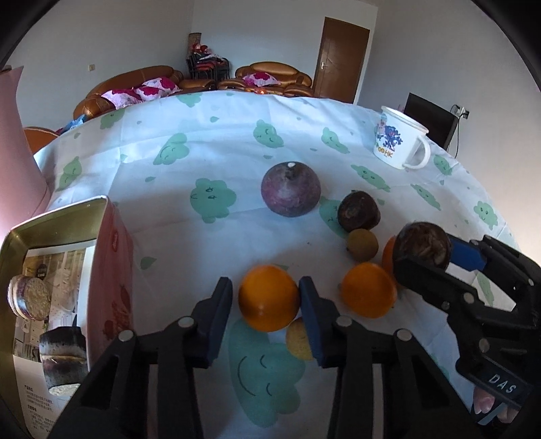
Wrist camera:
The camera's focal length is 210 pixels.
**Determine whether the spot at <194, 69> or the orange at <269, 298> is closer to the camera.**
The orange at <269, 298>

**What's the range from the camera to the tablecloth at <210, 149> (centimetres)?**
25.8 centimetres

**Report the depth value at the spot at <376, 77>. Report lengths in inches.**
94.8 inches

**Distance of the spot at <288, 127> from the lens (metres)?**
0.316 metres

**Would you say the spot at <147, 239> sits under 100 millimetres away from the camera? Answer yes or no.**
No

